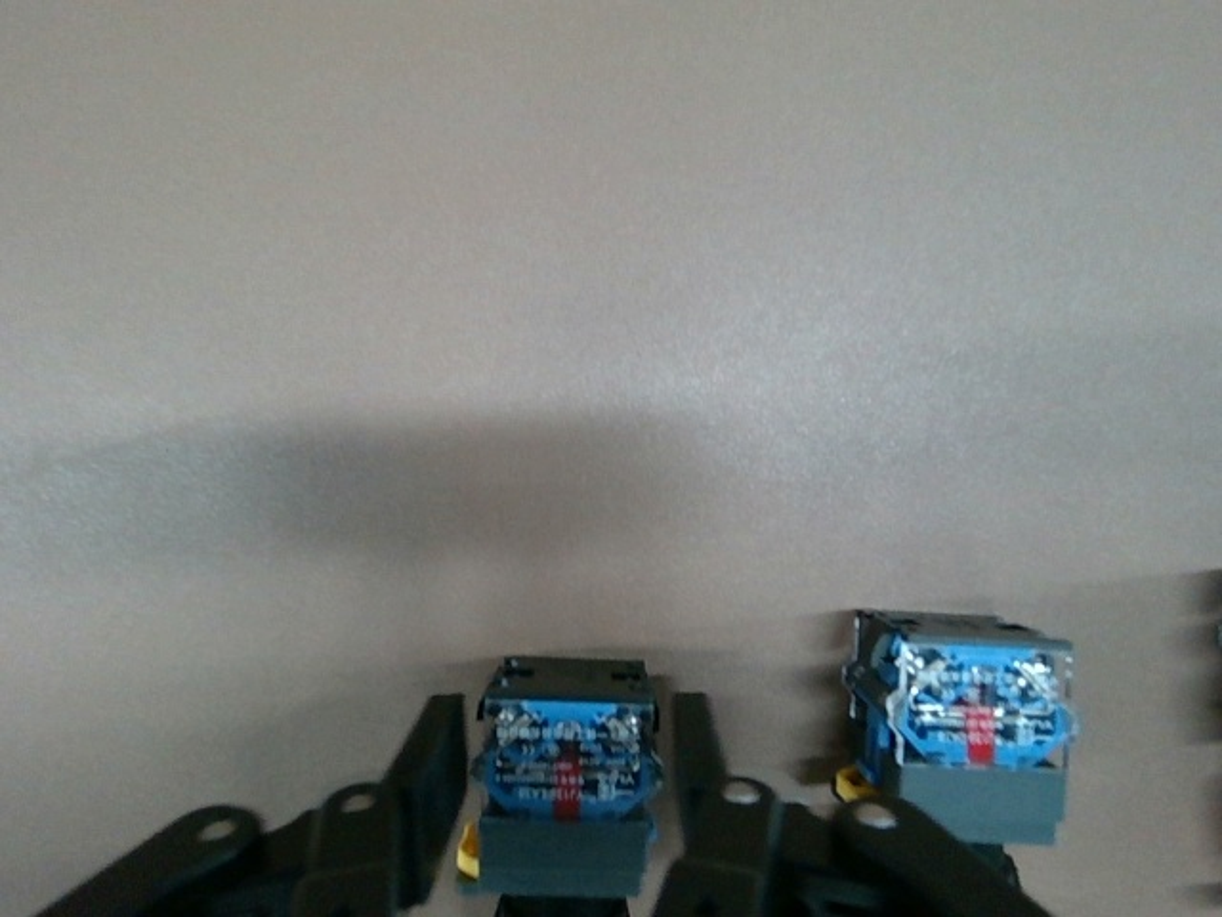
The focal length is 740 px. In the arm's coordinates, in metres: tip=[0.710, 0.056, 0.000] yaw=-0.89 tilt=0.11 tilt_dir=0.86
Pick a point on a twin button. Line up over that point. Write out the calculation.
Twin button: at (965, 736)
Where the gripper would land: (567, 730)
Offset right in the picture ≈ 0.077 m
Offset up in the picture ≈ 0.007 m
Picture right, in the arm's axes = (cos(yaw), sin(yaw)) = (cos(-0.89), sin(-0.89)) = (0.629, -0.777)
Picture up, in the arm's axes = (-sin(yaw), cos(yaw)) = (0.777, 0.629)
Move = offset right × picture right + offset up × picture up = 0.077 × (0.629, -0.777) + 0.007 × (0.777, 0.629) = (0.054, -0.055) m
New position = tip + move = (0.710, 0.056) + (0.054, -0.055) = (0.764, 0.001) m
Length of the move = √(0.054² + (-0.055)²) = 0.077 m
Already lined up (within 0.02 m)? 0.077 ≥ 0.02, so no
